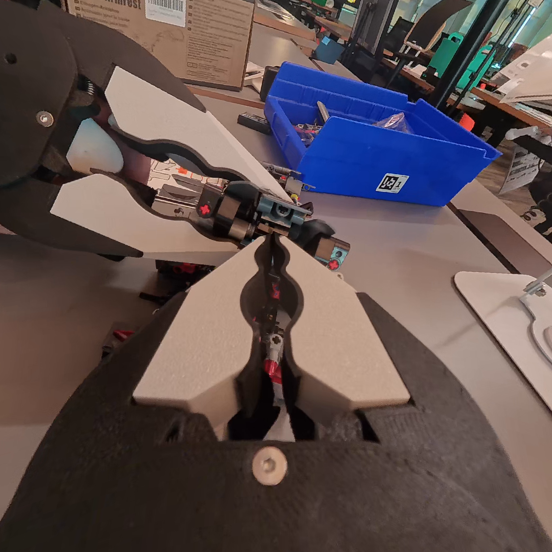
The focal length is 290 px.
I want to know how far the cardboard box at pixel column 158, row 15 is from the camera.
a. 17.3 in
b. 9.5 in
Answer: a
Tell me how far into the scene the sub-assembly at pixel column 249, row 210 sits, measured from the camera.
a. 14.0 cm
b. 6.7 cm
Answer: a
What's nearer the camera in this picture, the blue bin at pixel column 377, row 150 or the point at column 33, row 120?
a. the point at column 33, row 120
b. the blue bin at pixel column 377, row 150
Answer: a
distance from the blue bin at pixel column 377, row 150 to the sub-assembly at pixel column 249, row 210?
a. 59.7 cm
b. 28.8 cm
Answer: b
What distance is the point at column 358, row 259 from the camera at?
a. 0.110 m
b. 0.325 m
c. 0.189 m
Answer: b
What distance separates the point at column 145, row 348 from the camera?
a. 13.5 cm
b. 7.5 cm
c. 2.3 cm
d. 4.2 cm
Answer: b
